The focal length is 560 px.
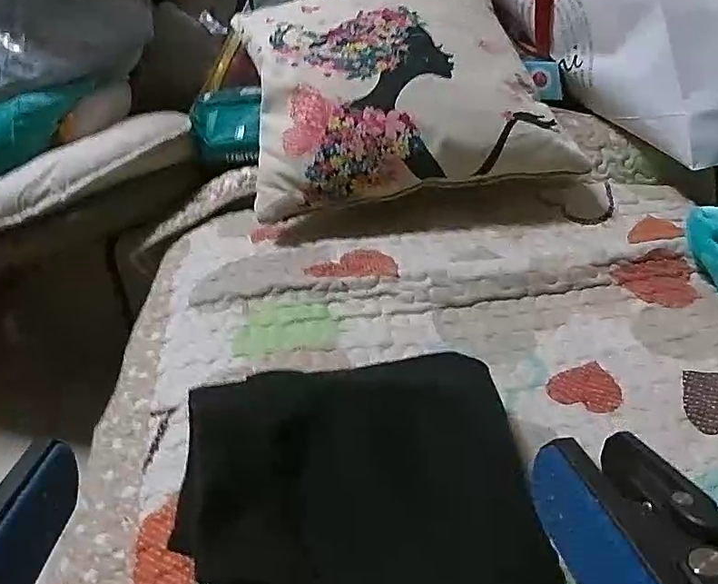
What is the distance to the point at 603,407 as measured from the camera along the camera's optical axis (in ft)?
1.329

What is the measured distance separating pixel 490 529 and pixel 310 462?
10.5 centimetres

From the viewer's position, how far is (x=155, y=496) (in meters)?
0.343

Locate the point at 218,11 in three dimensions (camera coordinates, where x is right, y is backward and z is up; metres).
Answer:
(-0.281, -1.024, 0.581)

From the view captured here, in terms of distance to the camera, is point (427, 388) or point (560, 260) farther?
point (560, 260)

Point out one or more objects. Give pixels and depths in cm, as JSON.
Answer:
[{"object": "white paper bag", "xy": [663, 32], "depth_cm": 57.9}, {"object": "printed cushion", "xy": [399, 104], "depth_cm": 58.0}, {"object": "heart-patterned quilt", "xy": [490, 304], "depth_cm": 51.3}, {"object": "black pants", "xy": [363, 509], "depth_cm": 27.9}]

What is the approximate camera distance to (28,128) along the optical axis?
0.628m

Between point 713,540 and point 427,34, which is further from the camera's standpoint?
point 427,34

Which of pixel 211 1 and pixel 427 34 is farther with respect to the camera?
pixel 211 1

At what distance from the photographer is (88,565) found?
30.9cm

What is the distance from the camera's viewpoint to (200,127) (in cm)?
69.7

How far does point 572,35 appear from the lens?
69.0 cm

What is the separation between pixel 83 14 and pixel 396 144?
0.570m

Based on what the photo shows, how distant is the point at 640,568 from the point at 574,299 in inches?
18.52

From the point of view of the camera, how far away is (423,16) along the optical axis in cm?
64.0

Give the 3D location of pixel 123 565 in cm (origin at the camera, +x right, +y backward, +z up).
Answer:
(-14.5, -30.1, -17.6)

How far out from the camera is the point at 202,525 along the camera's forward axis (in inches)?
10.36

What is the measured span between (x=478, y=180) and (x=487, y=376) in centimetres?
29.7
